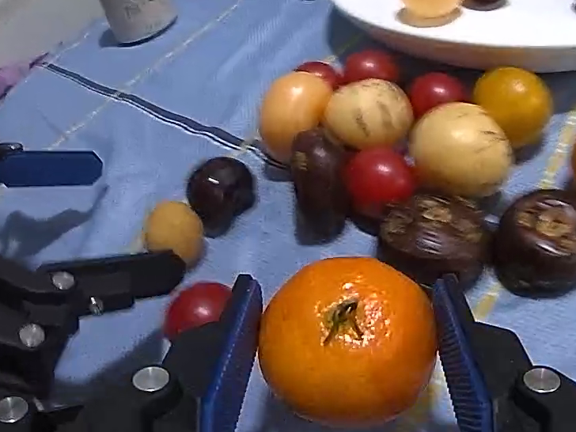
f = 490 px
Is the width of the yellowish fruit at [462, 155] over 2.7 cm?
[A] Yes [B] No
A
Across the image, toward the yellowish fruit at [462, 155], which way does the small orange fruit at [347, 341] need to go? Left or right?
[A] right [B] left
A
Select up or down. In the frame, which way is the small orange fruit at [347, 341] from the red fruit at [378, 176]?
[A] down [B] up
A
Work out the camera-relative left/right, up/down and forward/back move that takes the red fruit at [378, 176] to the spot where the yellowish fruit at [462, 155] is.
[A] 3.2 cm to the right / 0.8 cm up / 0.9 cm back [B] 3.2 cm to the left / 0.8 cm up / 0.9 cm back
A
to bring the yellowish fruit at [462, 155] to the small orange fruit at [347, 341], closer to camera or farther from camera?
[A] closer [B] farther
A
